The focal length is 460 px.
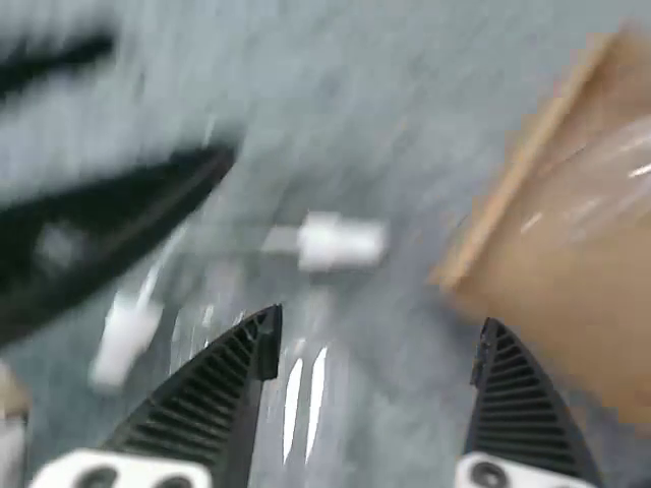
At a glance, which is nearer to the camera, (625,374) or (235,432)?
(235,432)

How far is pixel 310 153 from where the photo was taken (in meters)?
0.257

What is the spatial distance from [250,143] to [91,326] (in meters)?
0.130

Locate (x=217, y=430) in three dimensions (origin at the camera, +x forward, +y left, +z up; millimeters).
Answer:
(91, 23, -37)

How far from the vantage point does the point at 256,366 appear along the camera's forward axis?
0.368 ft

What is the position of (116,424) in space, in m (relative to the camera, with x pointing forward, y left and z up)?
(0.235, 0.111, -0.092)

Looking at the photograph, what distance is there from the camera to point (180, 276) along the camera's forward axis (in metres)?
0.244

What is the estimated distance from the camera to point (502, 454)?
0.257ft

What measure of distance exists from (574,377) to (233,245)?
19.1 cm

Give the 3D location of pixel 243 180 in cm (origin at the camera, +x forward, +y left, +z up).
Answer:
(25.5, 5.0, 3.6)

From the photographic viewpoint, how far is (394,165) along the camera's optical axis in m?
0.255

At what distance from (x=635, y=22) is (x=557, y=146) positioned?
9.5 centimetres

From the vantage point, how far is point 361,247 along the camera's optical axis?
0.248 metres

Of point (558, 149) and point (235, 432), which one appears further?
point (558, 149)

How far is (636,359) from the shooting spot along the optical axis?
23.9 centimetres

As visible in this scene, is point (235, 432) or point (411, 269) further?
point (411, 269)

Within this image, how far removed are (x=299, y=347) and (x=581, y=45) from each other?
9.27 inches

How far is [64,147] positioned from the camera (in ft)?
0.839

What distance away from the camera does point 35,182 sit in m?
0.253

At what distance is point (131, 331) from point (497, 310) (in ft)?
0.633

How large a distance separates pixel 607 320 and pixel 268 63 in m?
0.234
